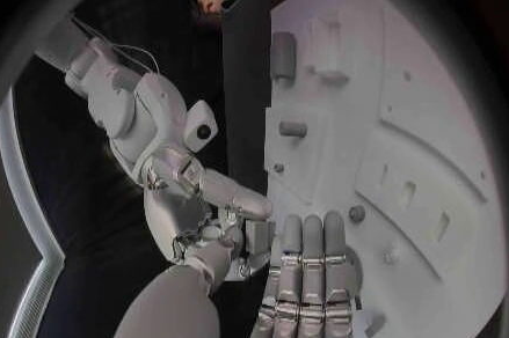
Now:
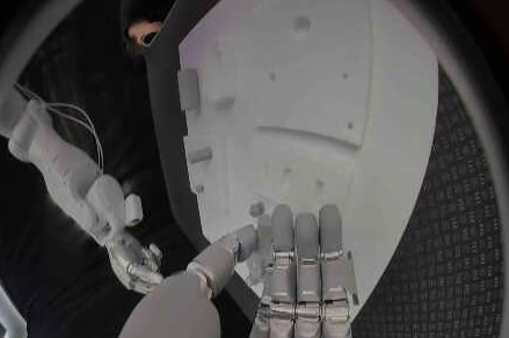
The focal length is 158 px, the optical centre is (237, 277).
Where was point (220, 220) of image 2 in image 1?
[296, 211]
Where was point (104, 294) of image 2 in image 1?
[145, 250]
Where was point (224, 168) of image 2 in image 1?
[319, 153]
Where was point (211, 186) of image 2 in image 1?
[295, 169]
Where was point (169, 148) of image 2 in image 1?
[241, 119]
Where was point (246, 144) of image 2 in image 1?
[357, 134]
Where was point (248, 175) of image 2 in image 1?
[353, 171]
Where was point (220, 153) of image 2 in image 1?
[319, 134]
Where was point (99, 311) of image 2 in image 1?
[136, 265]
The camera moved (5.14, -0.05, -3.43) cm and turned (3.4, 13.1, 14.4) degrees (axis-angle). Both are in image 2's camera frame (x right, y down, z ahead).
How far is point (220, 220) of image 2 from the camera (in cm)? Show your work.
Same point in image 1: (296, 211)
Lens distortion: too large to triangulate
Depth ≈ 30.4 cm
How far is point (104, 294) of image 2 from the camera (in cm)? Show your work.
Same point in image 1: (145, 250)
Lens distortion: too large to triangulate
Depth ≈ 80.9 cm
